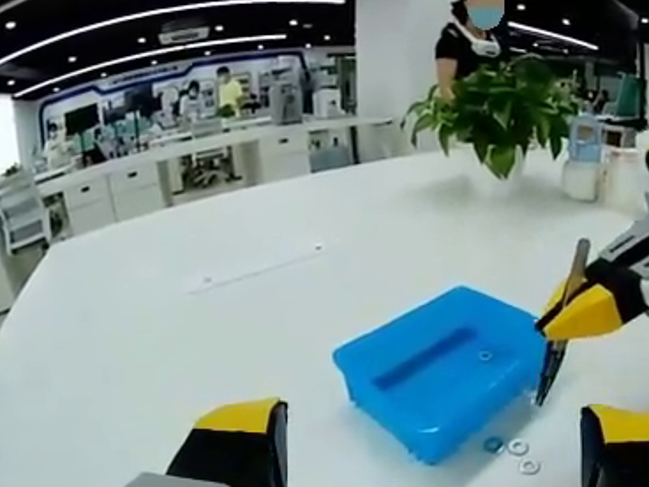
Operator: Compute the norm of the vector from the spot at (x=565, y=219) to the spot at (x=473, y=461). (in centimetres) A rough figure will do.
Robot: approx. 57 cm
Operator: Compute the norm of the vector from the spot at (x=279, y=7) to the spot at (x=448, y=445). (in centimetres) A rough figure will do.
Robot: approx. 597 cm
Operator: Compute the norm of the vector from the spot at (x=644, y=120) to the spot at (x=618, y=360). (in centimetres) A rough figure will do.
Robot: approx. 192 cm
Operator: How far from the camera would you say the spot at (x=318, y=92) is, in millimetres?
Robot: approx. 3446 mm
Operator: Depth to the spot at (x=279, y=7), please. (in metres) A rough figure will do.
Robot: approx. 4.86 m
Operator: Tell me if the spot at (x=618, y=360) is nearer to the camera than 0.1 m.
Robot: no
